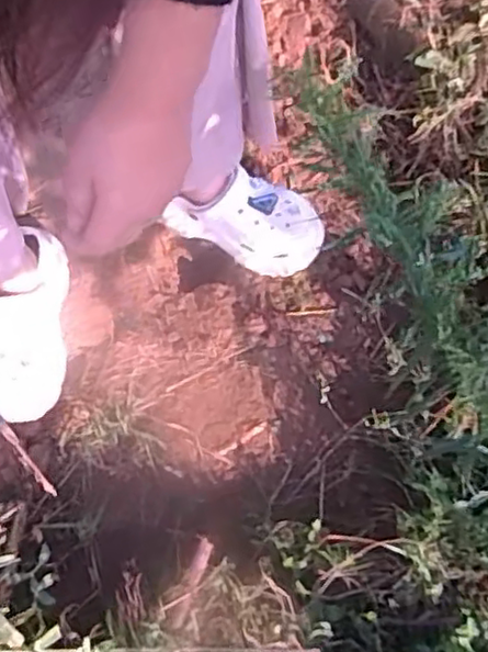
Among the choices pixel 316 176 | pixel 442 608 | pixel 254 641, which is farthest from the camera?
pixel 316 176

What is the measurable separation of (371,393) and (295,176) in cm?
34.5

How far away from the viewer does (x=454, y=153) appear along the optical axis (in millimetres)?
1035

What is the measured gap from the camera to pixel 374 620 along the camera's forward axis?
78.0 cm

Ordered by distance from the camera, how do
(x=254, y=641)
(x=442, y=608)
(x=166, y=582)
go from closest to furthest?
(x=254, y=641) → (x=442, y=608) → (x=166, y=582)

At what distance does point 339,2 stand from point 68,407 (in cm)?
75.1

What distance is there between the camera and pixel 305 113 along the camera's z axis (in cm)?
112.7

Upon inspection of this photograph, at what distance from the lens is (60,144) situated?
107.5 cm

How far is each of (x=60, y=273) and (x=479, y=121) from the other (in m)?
0.606

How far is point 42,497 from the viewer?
2.845 feet

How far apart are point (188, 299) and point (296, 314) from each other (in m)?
0.155

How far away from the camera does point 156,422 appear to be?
3.088 ft

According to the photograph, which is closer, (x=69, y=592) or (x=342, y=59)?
(x=69, y=592)

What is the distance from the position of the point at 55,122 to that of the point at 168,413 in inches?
18.19

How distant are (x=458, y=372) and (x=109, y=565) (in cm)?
48.1

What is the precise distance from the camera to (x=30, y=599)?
0.757m

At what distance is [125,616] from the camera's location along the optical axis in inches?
26.25

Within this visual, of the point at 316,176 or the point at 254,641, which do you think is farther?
the point at 316,176

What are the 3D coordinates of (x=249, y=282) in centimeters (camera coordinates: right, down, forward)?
(0.7, -6.1, 104.2)

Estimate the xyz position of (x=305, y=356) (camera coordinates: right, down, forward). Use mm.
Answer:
(83, 42, 998)

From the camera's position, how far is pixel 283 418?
0.967 m

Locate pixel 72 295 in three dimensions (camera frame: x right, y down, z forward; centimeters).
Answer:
(-23.4, -4.1, 97.9)

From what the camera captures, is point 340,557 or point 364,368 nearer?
point 340,557
